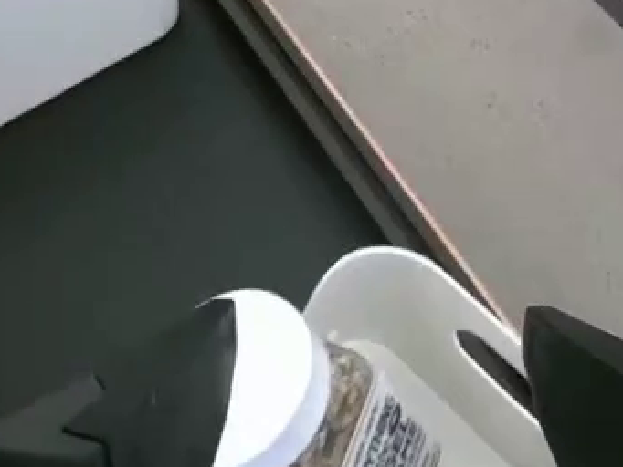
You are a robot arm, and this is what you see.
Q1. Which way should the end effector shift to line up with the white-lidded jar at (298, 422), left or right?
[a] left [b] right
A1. a

